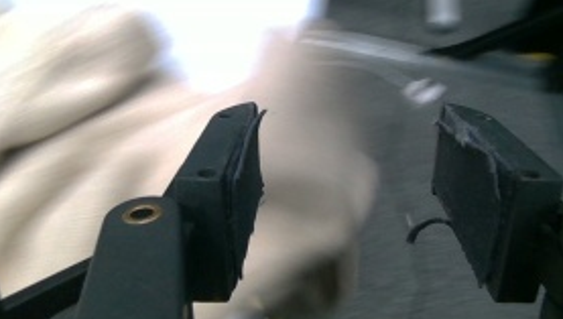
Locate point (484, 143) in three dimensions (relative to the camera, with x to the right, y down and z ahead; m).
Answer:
(0.039, -0.003, 0.083)

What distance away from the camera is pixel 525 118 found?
1.115 metres

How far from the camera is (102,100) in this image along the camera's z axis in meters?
0.201

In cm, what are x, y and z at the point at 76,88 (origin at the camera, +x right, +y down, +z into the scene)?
(-9.0, -3.2, 19.9)

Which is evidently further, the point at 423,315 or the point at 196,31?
the point at 423,315

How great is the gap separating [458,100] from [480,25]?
0.379 meters

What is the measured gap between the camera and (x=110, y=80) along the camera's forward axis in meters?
0.204

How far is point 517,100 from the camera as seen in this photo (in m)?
1.151

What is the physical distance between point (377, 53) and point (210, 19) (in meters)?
1.056

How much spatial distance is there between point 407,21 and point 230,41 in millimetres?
1228

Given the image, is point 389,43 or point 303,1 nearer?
point 303,1

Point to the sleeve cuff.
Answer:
[316, 187]

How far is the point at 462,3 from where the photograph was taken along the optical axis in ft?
4.616

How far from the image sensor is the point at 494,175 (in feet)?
0.255

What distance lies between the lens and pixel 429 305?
2.753ft

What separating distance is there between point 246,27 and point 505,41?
1120 mm

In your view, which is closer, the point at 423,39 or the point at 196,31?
the point at 196,31

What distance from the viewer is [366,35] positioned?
1.281 metres
